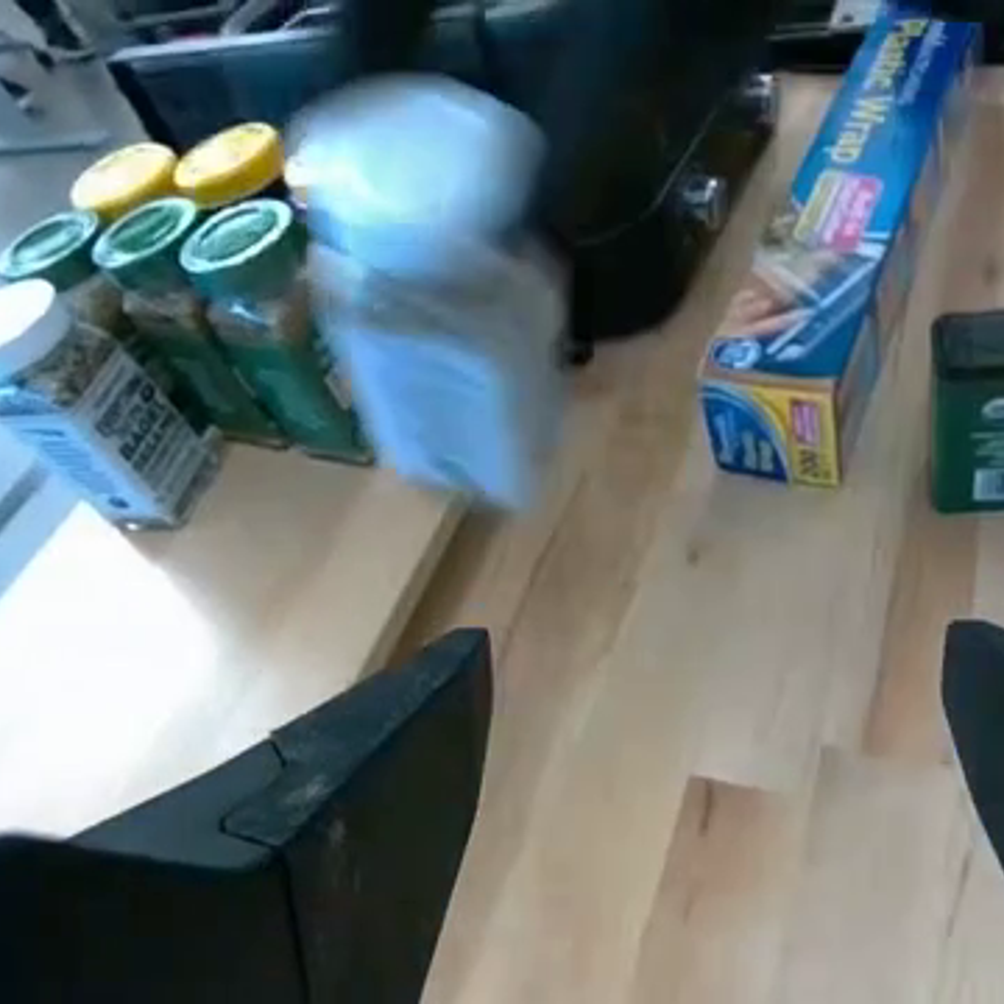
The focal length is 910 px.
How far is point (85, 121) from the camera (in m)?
3.219
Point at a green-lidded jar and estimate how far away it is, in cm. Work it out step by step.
Location: (244, 249)
Opposite edges: (223, 210), (349, 462)
Apparent size = √((349 − 223)² + (462 − 210)²) = 282 px
Real size ≈ 11.1 cm
Distance = focal length × real size ÷ apparent size = 910 × 11.1 ÷ 282 = 35.8 cm
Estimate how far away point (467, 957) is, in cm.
30.0
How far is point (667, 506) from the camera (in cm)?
40.2
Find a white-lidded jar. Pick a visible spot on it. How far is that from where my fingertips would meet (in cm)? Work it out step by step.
Where the fingertips would meet: pixel (709, 667), depth ≈ 11.0 cm
White-lidded jar: pixel (71, 391), depth ≈ 34.5 cm
Forward = object depth − fingertip depth = 34.5 − 11.0 = 23.5 cm
Right of the fingertips ≈ -22.3 cm
Down from the fingertips ≈ -6.4 cm
Total distance = √(forward² + right² + down²) = √(23.5² + (-22.3)² + (-6.4)²) = 33.0 cm
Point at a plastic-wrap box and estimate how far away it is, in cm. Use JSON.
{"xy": [807, 330], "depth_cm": 36.8}
